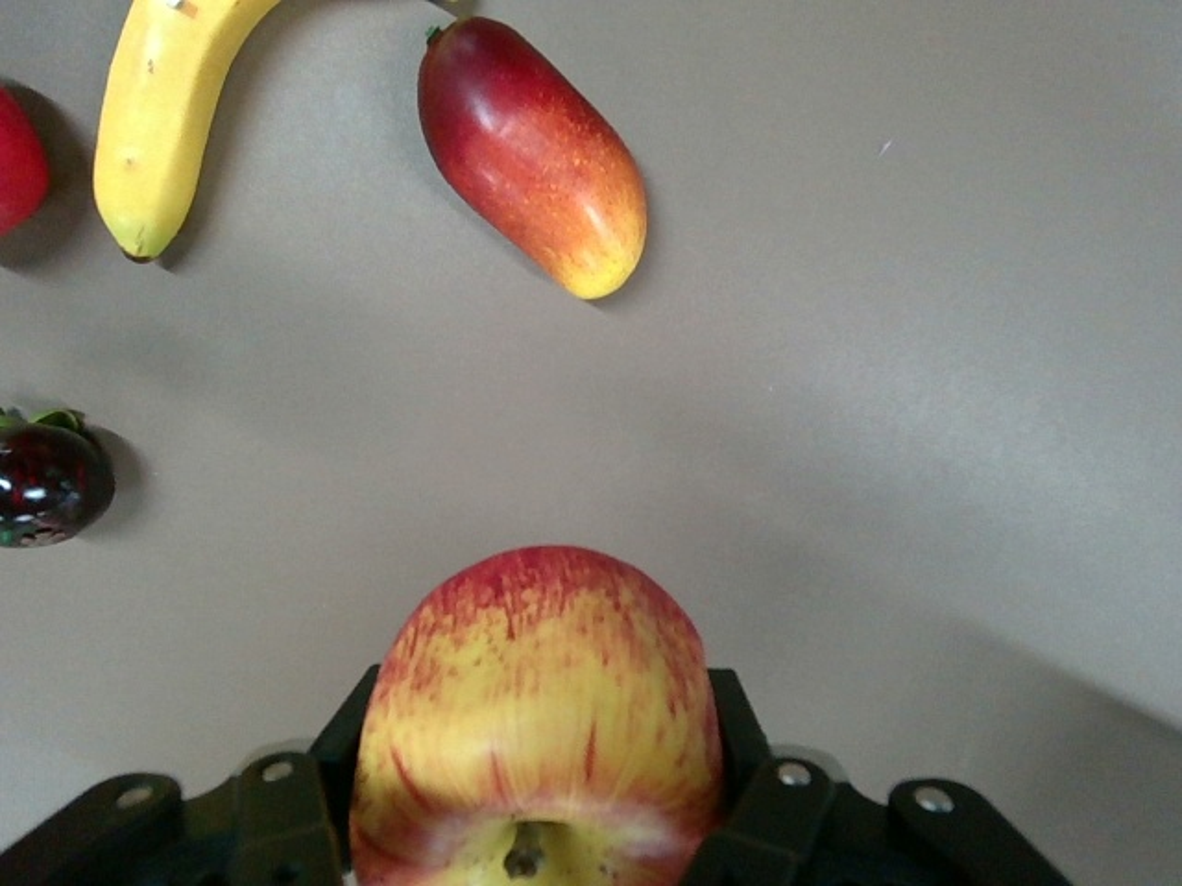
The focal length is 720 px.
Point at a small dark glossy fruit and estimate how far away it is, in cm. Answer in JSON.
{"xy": [47, 480], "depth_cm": 31.8}
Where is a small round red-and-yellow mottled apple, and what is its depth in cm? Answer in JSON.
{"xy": [538, 722], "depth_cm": 10.8}
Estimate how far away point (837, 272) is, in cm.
34.4
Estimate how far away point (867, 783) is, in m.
0.417
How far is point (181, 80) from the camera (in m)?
0.287
